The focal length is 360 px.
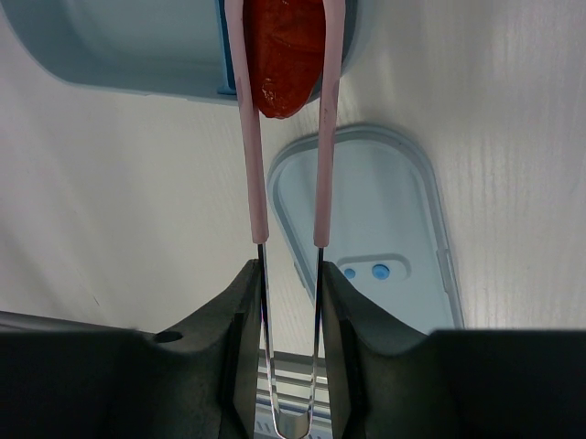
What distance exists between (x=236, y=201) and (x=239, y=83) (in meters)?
0.139

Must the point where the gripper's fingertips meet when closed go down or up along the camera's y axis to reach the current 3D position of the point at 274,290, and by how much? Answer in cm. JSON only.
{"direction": "down", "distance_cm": 3.4}

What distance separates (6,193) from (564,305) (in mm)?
469

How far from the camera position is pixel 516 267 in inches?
7.99

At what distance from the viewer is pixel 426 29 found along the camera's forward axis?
0.159 metres

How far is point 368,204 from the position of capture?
211 millimetres

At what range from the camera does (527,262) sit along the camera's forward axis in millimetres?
199

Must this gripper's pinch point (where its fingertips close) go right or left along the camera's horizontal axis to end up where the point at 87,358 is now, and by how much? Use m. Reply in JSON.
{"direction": "left", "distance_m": 0.018}

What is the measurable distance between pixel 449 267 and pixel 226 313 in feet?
0.537

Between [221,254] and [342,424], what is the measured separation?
0.220m

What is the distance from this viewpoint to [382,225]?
0.215 meters

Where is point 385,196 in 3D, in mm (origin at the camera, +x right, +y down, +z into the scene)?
(50, -16, 204)

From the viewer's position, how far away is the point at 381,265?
229 mm

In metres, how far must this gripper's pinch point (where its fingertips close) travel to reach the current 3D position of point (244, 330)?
0.065

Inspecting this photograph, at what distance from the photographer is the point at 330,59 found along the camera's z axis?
115 mm

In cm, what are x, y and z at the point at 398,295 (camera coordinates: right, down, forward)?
(6.8, 4.8, 23.8)

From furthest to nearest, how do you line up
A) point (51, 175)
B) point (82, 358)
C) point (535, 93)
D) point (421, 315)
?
point (51, 175)
point (421, 315)
point (535, 93)
point (82, 358)

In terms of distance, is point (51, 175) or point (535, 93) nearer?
point (535, 93)

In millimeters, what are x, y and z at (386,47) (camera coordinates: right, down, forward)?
(43, -83, 168)

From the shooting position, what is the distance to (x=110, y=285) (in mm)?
372

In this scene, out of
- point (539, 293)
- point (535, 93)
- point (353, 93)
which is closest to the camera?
point (535, 93)

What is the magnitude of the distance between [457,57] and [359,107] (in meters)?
0.050

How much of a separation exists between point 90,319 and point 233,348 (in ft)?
1.444

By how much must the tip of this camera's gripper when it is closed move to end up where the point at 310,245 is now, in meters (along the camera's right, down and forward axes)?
(0.011, -0.005, 0.091)

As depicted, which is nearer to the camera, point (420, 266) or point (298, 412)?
point (420, 266)

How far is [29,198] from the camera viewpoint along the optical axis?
33.9cm
